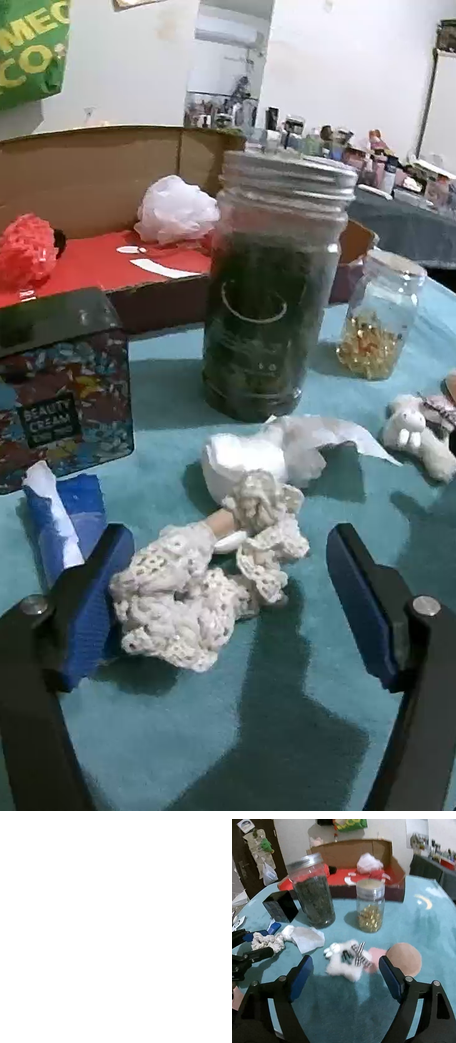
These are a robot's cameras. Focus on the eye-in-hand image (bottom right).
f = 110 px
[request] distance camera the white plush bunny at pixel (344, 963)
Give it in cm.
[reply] 13.2 cm, roughly.
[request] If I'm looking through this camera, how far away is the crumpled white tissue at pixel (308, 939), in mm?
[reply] The camera is 155 mm from the crumpled white tissue at pixel (308, 939).
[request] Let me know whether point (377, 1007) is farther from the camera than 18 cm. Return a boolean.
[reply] false
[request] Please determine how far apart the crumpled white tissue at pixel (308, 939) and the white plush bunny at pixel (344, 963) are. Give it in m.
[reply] About 0.066 m.
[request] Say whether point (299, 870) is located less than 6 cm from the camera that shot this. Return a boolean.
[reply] false
